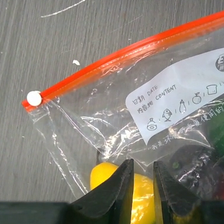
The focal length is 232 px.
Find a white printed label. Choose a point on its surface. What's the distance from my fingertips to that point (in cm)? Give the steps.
Where the fingertips would meet: at (142, 165), depth ≈ 14.9 cm
White printed label: at (187, 90), depth ≈ 22.6 cm
Forward = object depth - fingertip depth = 22.6 - 14.9 = 7.7 cm
Right of the fingertips ≈ 4.2 cm
Down from the fingertips ≈ -6.3 cm
Total distance = √(forward² + right² + down²) = √(7.7² + 4.2² + (-6.3)²) = 10.8 cm
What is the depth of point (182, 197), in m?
0.09
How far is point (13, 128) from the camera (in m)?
0.27
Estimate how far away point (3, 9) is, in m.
0.28
